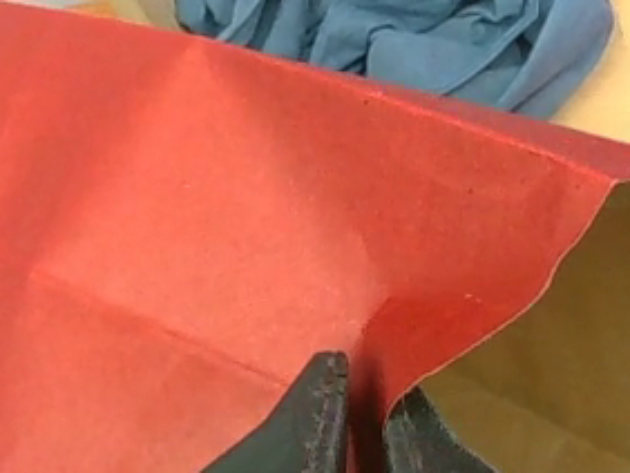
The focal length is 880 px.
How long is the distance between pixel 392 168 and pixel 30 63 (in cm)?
11.3

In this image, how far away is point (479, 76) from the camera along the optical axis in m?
0.488

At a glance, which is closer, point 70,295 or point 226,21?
point 70,295

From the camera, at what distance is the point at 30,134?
219 mm

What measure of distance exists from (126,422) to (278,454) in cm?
7.5

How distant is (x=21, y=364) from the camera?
184mm

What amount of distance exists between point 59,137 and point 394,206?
91 mm

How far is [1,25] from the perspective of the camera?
0.248 metres

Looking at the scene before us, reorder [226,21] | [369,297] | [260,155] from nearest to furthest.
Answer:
[369,297]
[260,155]
[226,21]

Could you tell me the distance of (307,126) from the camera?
0.186m

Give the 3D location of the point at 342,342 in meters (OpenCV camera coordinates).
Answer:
(0.005, 0.019, 0.157)

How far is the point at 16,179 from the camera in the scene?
212mm

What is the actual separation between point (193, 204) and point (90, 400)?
4.5cm

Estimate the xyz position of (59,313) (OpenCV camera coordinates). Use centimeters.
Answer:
(-5.3, 1.6, 18.6)

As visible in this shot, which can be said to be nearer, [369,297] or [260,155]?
[369,297]

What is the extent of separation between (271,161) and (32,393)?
68mm

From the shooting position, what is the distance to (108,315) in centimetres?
18.0

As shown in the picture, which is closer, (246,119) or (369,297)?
(369,297)

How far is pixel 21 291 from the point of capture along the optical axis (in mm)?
193

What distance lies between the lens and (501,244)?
15.8cm

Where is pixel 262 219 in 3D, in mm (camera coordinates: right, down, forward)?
(-10, -3, 178)

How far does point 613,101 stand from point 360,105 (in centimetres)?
40.5

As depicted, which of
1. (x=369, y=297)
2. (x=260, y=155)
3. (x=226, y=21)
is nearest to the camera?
(x=369, y=297)
